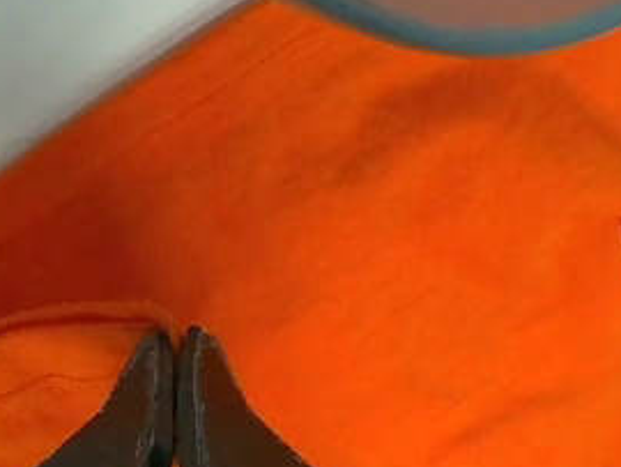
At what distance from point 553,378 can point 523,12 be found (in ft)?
0.78

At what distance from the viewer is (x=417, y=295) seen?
0.876 ft

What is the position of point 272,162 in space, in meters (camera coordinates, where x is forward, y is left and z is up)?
(0.210, 0.009, 0.016)

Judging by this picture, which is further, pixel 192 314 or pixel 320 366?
pixel 320 366

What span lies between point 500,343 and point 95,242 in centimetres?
16.2

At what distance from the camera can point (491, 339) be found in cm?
30.2

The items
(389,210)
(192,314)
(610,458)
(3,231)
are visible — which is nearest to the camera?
(3,231)

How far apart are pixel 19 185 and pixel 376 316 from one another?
0.12 meters

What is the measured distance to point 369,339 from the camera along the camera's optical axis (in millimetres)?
262

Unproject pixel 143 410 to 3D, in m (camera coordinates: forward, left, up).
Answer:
(0.105, 0.020, -0.021)

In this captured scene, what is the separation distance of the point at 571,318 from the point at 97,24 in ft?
0.68

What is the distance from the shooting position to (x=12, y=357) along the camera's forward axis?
0.577ft

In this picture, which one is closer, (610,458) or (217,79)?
(217,79)

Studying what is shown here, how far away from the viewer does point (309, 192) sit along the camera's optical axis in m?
0.22

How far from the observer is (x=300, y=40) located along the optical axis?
7.87 inches

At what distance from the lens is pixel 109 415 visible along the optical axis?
104mm

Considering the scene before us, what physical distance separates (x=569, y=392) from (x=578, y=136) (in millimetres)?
117

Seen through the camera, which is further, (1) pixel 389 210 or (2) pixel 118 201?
(1) pixel 389 210

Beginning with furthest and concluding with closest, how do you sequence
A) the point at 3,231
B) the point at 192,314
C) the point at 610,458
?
the point at 610,458, the point at 192,314, the point at 3,231

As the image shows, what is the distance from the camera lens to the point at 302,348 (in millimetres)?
246

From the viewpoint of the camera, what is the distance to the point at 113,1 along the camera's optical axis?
6.68 inches

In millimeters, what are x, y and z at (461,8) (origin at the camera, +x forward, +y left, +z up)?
(112, -18, 27)

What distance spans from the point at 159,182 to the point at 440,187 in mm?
84
